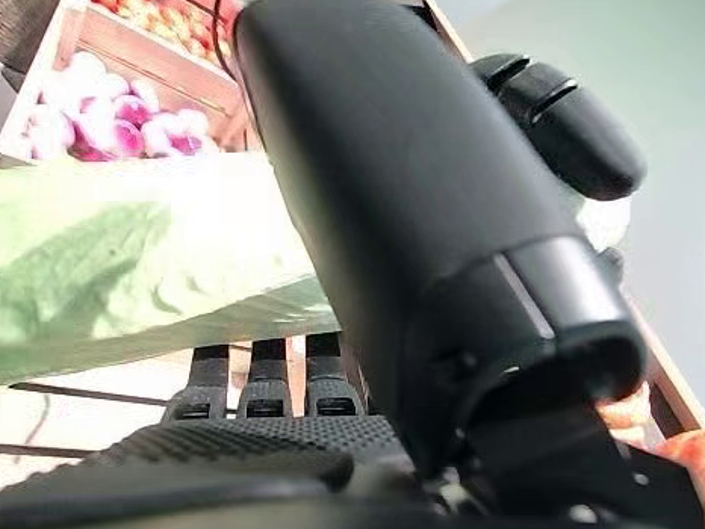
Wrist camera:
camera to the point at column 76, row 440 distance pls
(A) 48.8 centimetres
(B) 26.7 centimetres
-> (A) 48.8 centimetres
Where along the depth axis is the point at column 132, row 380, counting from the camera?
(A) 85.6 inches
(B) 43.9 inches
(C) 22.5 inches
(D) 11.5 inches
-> (C) 22.5 inches
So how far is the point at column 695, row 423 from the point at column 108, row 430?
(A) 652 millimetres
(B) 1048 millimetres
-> (A) 652 millimetres
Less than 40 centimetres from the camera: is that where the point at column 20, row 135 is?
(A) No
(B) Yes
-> (A) No
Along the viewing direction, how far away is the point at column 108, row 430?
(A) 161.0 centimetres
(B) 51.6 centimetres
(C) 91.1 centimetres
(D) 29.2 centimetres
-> (B) 51.6 centimetres
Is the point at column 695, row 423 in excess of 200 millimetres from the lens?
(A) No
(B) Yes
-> (B) Yes
